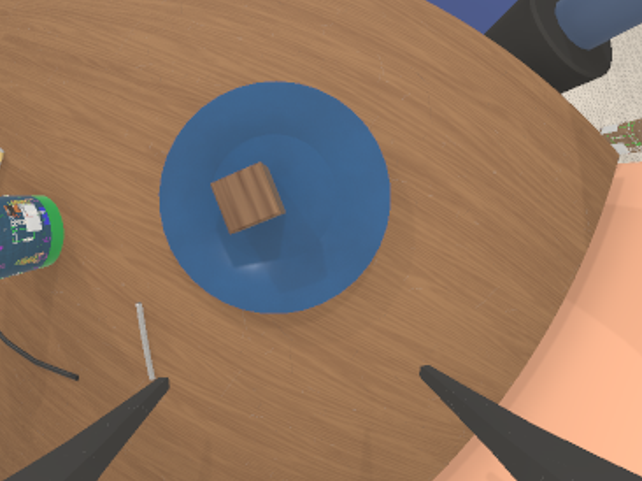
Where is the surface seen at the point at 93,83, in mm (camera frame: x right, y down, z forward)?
(-170, -125, 197)

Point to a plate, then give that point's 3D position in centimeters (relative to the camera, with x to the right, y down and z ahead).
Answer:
(311, 186), at (-0.6, -3.2, 20.2)

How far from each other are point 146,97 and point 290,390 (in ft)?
0.761

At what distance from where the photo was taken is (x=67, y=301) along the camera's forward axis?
214 mm

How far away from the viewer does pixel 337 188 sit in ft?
0.663

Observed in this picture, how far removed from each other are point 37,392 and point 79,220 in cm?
19.5

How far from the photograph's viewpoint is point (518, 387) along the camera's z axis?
24.2 centimetres

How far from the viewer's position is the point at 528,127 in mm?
202

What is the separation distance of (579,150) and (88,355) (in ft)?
1.403

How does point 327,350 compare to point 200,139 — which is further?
point 327,350

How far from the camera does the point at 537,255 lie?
0.693ft

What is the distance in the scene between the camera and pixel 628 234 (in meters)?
0.194

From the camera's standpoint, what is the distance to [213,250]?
7.90 inches

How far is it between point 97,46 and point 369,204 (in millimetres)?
242

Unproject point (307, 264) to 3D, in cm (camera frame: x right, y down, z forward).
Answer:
(-0.8, 1.4, 20.3)

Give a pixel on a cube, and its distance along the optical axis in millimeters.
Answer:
(248,197), 173 millimeters

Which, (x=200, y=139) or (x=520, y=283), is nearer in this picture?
(x=200, y=139)

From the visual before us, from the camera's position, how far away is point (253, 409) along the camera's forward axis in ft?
0.730
